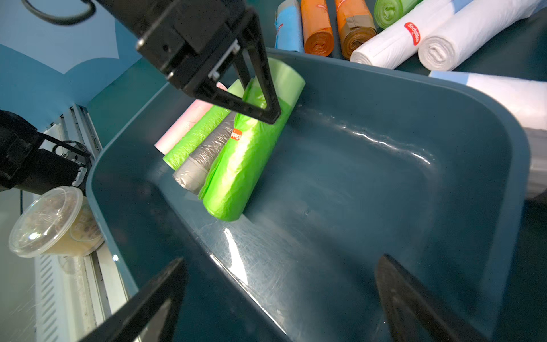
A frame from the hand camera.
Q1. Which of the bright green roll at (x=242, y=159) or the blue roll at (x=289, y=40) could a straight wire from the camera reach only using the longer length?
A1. the blue roll

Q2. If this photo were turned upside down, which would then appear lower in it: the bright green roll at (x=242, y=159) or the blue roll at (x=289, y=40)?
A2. the blue roll

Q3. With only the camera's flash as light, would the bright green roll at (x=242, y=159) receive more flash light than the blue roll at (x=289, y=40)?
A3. yes

